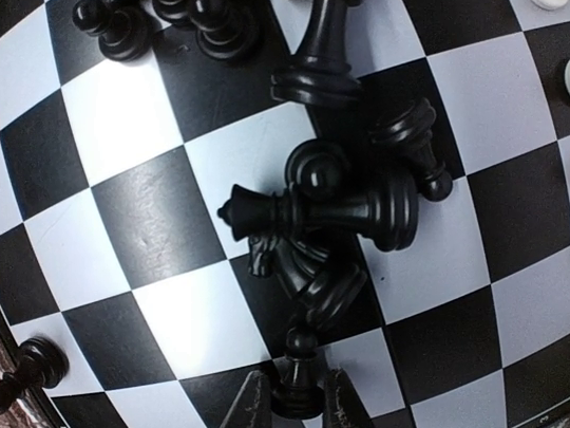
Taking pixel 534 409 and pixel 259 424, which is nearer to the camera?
pixel 259 424

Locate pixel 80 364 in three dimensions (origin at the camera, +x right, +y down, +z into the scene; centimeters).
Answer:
(-7.0, 5.2, 10.4)

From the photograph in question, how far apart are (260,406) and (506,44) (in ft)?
0.357

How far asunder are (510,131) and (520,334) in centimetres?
6.1

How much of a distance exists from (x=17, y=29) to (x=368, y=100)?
11.4cm

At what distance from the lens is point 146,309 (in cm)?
9.7

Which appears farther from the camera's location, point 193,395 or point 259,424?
point 193,395

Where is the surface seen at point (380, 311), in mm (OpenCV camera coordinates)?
(25, 26, 92)

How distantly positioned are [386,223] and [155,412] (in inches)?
3.84

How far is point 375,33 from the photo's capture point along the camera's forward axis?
0.079 metres

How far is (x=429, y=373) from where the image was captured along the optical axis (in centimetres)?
9.4

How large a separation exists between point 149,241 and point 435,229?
0.075 meters

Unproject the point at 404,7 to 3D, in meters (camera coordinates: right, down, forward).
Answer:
(0.030, -0.052, 0.077)

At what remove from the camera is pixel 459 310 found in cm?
9.0

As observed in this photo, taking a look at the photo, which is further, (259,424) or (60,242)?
(60,242)

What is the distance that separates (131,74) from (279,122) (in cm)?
4.2

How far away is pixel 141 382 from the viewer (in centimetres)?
10.2

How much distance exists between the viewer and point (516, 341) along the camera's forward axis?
0.090 m

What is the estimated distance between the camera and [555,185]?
3.21 inches

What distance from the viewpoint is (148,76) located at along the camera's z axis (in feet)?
0.281

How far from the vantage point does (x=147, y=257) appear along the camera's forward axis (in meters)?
0.094
